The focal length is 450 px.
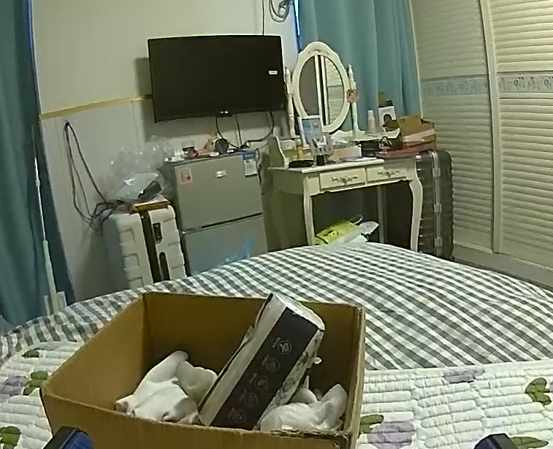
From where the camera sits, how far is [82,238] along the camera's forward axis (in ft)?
6.773

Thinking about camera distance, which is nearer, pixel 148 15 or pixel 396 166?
pixel 148 15

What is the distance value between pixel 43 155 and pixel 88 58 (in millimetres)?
517

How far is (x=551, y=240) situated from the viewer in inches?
82.97

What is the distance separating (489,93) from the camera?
2.314m

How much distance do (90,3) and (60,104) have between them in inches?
21.42

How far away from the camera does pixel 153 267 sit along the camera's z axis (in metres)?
1.844

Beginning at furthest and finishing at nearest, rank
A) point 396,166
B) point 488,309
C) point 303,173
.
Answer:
point 396,166, point 303,173, point 488,309

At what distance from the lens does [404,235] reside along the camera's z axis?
2.552 meters

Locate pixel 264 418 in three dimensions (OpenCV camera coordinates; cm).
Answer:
(-0.9, 13.9, 30.3)

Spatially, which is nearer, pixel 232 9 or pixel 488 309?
pixel 488 309

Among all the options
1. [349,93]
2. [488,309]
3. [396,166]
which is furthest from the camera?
[349,93]

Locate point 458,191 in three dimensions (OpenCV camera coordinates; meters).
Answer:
(1.129, -0.234, 2.664)

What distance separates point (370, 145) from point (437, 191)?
48.4 centimetres

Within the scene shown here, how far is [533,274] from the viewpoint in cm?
222.1

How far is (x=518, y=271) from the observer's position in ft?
7.606

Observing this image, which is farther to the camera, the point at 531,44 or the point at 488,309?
the point at 531,44

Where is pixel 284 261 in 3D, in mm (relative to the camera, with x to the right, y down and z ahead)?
(14, 64, 794)

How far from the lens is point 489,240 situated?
250.8 cm

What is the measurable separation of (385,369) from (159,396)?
0.250m

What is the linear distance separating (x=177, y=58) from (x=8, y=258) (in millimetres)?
1282

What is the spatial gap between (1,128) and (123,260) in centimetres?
93.9

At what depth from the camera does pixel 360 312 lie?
389 millimetres
